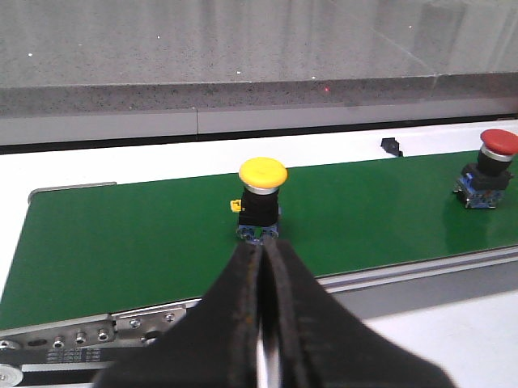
(1) Let's figure out how wide the yellow button seen at column 261, row 173 is. Measure in cm. Leave out the unit.
Solution: 3.8
(2) So how far away from us is the yellow button seen at column 261, row 173 in this picture? Measure in cm. Leave out the unit.
Solution: 31.1
